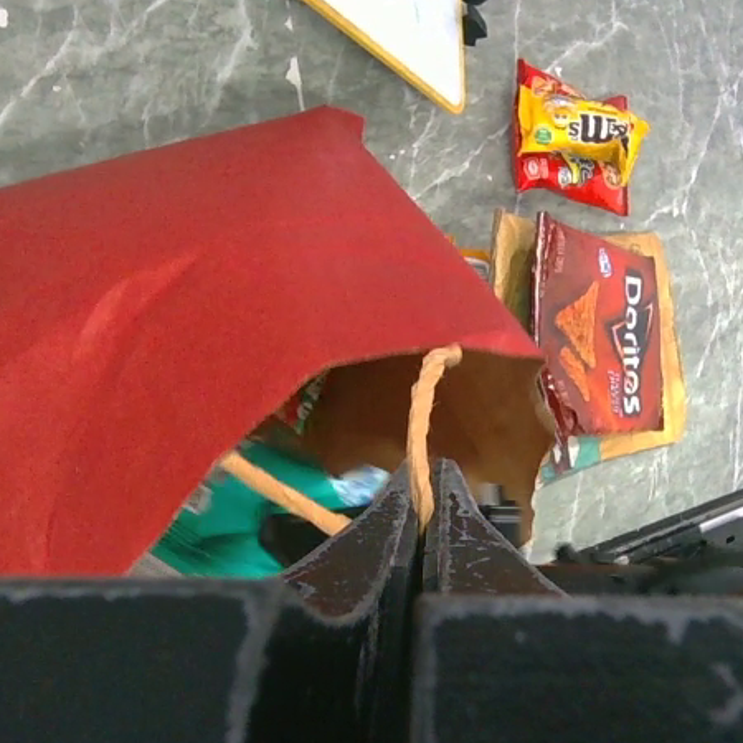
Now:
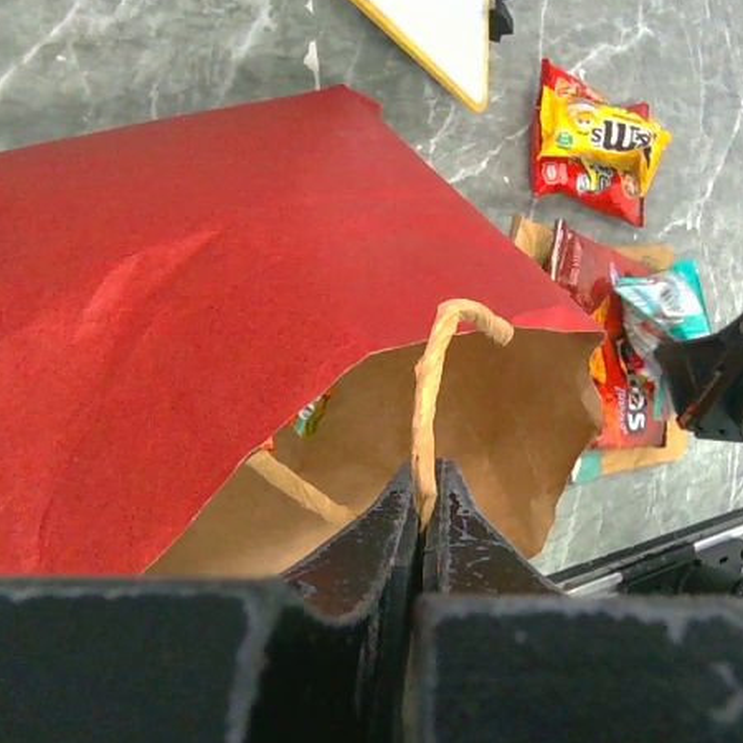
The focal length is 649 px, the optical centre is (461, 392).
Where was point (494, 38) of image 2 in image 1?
[469, 43]
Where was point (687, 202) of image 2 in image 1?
[672, 189]
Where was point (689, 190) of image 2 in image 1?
[673, 178]
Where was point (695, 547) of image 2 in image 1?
[701, 528]
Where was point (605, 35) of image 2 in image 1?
[579, 32]
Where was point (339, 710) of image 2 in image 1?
on the gripper
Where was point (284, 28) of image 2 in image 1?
[266, 47]
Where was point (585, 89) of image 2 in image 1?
[561, 86]
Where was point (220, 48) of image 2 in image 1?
[206, 69]
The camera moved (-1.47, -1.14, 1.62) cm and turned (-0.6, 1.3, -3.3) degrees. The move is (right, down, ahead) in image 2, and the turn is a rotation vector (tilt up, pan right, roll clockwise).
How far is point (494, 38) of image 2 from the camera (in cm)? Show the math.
Match in image 1: (469, 43)
Lens distortion: small
With the camera's turn undone = (469, 43) rotated by (0.6, -1.3, 3.3) degrees = (475, 35)
Shift in x = 475 - 494 = -19 px
Pixels from centre = 475 - 461 = 14 px
Depth = (focal length * move right - pixels from centre * move ahead) / shift = (649 * (-1.47) - 14 * 1.62) / (-19) = (-954.03 - 22.68) / (-19) = -976.71 / (-19) = 51.4 cm
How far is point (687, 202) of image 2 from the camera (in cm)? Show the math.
Match in image 1: (672, 189)
Lens distortion: small
With the camera's turn undone = (672, 189) rotated by (0.6, -1.3, 3.3) degrees = (668, 195)
Shift in x = 668 - 687 = -19 px
Pixels from centre = 668 - 461 = 207 px
Depth = (focal length * move right - pixels from centre * move ahead) / shift = (649 * (-1.47) - 207 * 1.62) / (-19) = (-954.03 - 335.34) / (-19) = -1289.37 / (-19) = 67.9 cm
